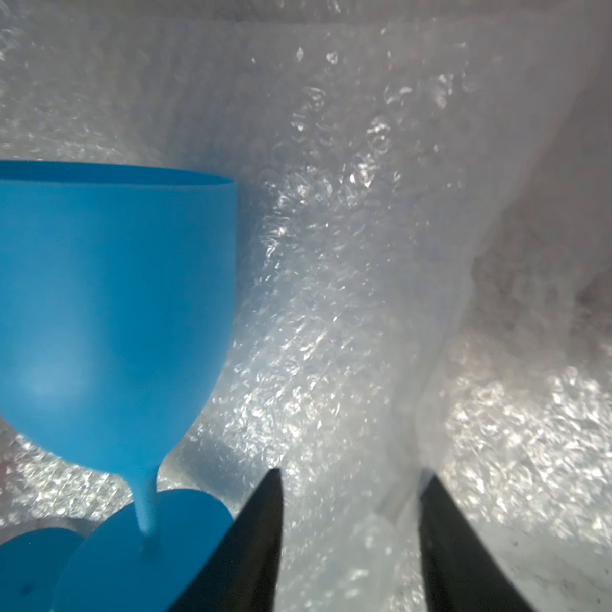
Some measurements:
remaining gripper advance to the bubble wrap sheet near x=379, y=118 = 7 cm
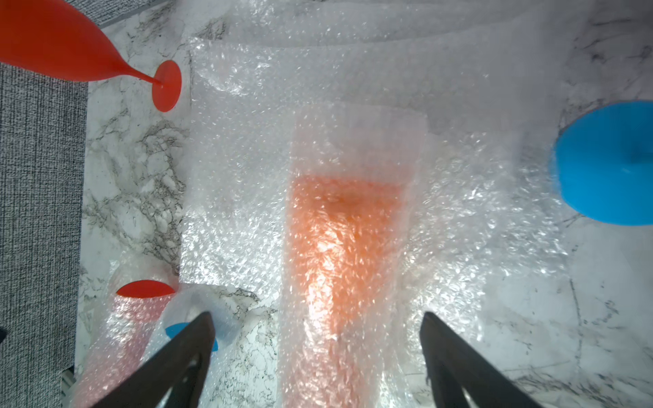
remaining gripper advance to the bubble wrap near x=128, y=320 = 13 cm
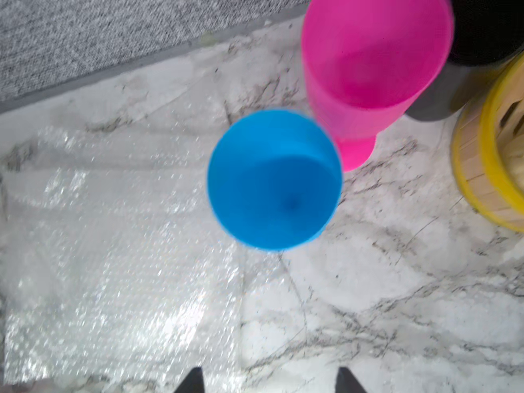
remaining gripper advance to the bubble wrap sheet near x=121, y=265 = 25 cm
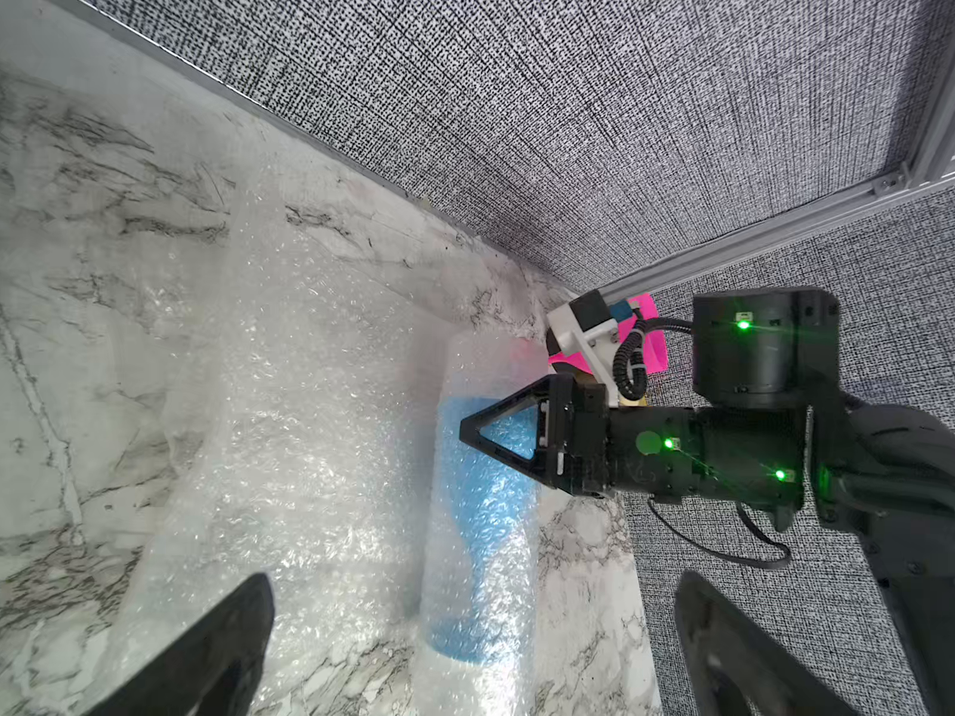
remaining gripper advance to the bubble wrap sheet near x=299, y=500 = 14 cm
